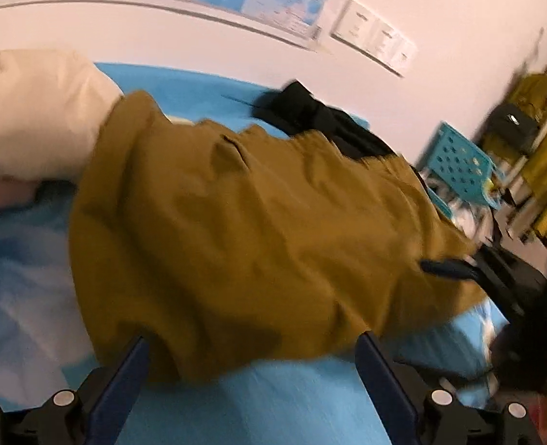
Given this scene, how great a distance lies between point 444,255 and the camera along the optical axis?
267 millimetres

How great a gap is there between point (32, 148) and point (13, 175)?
22 mm

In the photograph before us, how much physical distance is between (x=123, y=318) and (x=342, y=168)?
267 mm

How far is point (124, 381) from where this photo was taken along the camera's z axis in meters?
0.074

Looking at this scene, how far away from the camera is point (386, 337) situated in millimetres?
220

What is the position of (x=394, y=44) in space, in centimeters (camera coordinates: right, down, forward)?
(26.9, -39.4, 52.3)

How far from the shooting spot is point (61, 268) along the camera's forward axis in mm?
148

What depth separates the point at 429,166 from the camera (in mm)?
897

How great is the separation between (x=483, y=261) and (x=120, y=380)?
0.745ft

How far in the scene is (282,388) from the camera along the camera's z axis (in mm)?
155

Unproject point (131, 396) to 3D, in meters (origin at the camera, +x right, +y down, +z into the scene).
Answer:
(-0.047, 0.057, 0.078)

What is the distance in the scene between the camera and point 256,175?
226 millimetres

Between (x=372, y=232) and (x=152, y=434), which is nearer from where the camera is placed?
(x=152, y=434)

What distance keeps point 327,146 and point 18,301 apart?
0.329 meters

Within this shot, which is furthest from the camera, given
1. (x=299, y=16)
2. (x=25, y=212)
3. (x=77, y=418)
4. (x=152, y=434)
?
(x=299, y=16)

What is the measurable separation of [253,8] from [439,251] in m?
0.418

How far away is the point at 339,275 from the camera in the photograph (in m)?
0.197

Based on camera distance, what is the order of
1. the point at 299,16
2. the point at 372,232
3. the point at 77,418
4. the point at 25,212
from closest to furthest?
the point at 77,418
the point at 25,212
the point at 372,232
the point at 299,16

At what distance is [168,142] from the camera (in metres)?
0.198

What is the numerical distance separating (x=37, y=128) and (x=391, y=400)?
232 mm

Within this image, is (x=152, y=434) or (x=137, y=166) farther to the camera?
(x=137, y=166)

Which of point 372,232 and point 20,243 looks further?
point 372,232

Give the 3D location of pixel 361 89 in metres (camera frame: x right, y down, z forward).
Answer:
(0.197, -0.298, 0.589)
